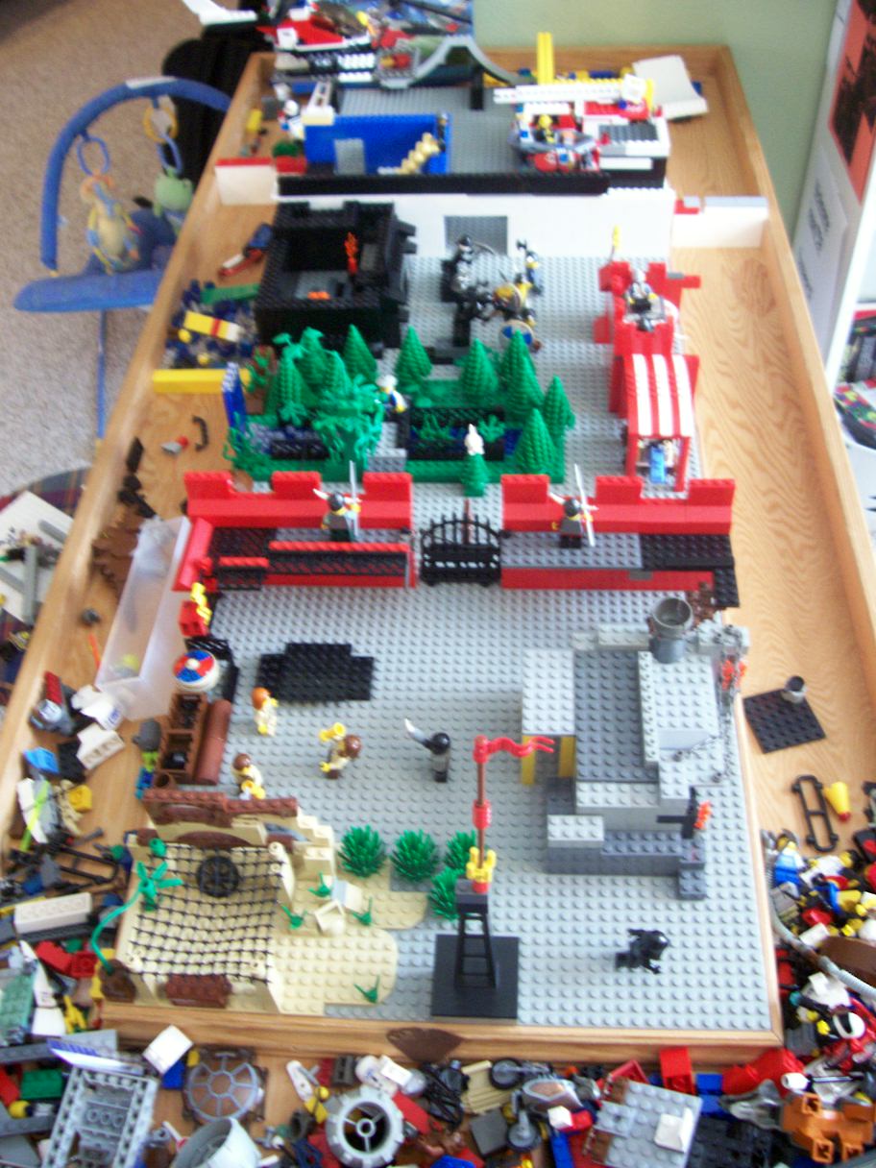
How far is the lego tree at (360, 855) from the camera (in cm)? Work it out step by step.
Endpoints: (362, 826), (362, 878)
Real size ≈ 3.2 cm
Apparent size = 878 − 826 = 52 px
Focal length ≈ 1150 px
Depth = focal length × real size / apparent size = 1150 × 3.2 / 52 = 70.8 cm
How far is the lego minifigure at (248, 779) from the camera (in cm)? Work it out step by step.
Endpoints: (242, 753), (253, 799)
Real size ≈ 3.1 cm
Apparent size = √((253 − 242)² + (799 − 753)²) = 47 px
Depth = focal length × real size / apparent size = 1150 × 3.1 / 47 = 75.9 cm
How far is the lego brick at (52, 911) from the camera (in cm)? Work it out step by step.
Endpoints: (13, 921), (93, 905)
Real size ≈ 5.3 cm
Apparent size = √((93 − 13)² + (921 − 905)²) = 82 px
Depth = focal length × real size / apparent size = 1150 × 5.3 / 82 = 74.3 cm
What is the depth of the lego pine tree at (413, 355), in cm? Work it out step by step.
Endpoints: (417, 334), (402, 390)
Real size ≈ 5.0 cm
Apparent size = √((417 − 402)² + (390 − 334)²) = 58 px
Depth = focal length × real size / apparent size = 1150 × 5.0 / 58 = 99.1 cm
